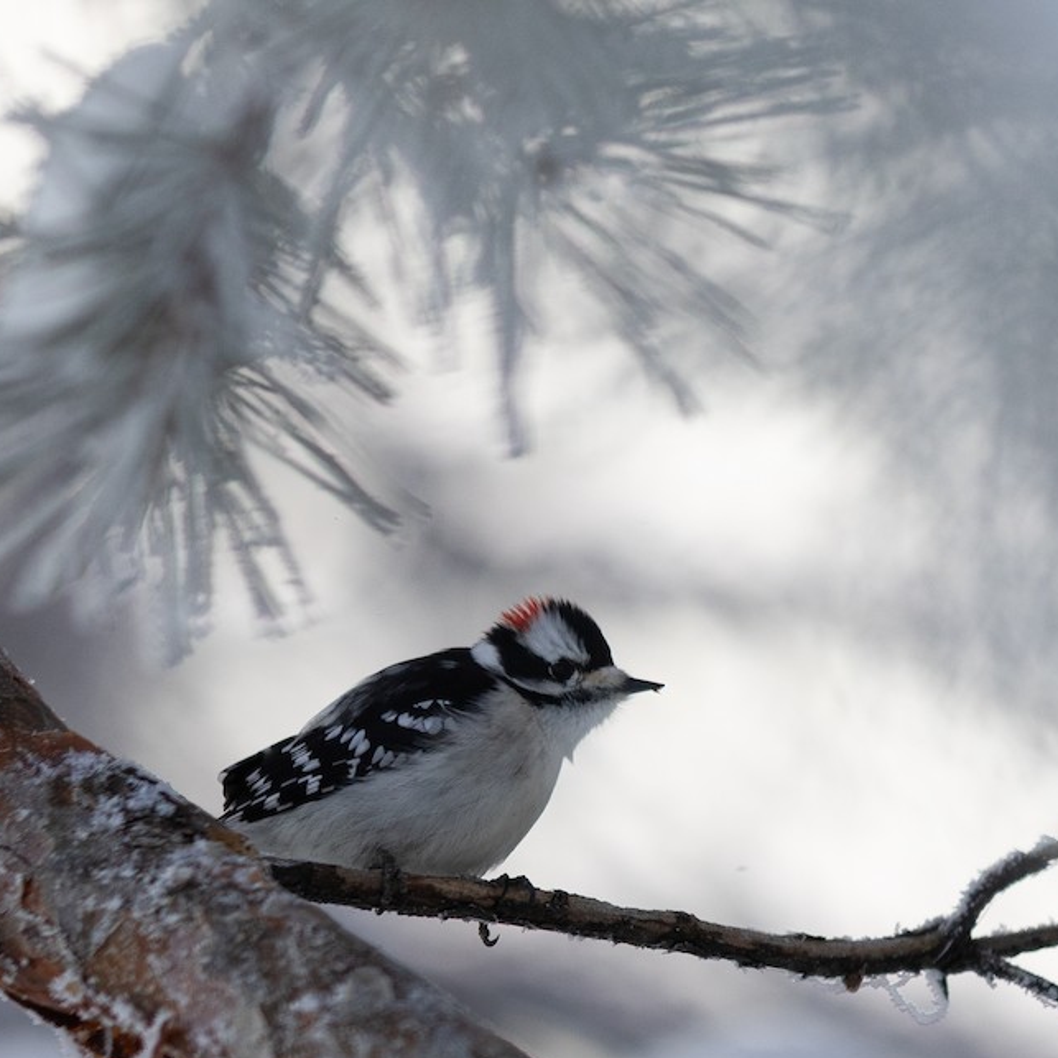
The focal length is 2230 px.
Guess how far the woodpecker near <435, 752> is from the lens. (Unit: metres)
0.657 m
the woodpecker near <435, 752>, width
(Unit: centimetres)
6.7 cm
